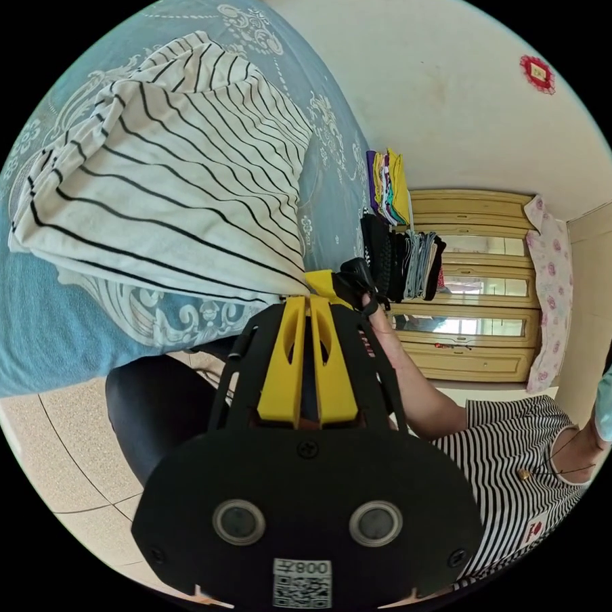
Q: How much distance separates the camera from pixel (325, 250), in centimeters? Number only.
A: 44.4
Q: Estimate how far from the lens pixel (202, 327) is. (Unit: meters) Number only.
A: 0.185
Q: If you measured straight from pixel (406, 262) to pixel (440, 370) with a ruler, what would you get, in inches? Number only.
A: 55.5
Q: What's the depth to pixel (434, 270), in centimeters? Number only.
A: 97.4
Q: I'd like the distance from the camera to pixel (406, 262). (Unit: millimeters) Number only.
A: 1028
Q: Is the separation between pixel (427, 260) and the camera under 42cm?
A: no
